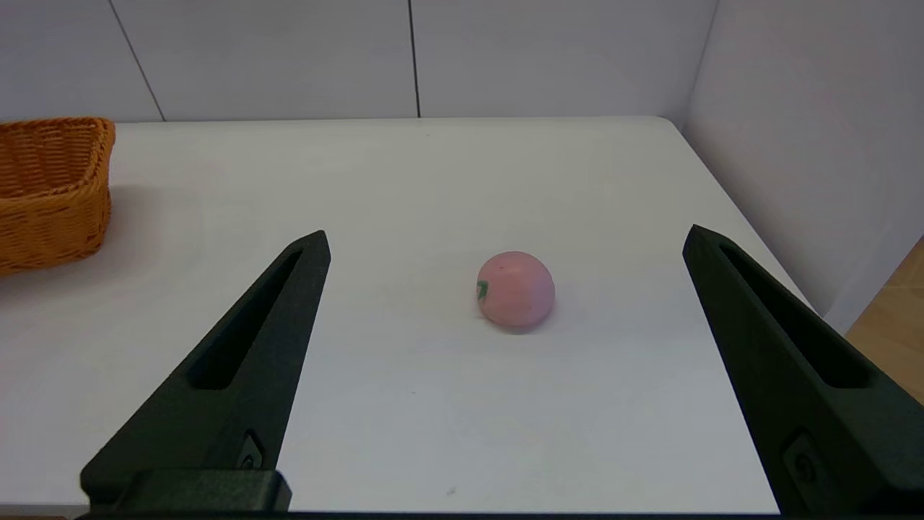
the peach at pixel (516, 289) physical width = 0.07 meters
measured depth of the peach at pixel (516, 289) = 0.39 meters
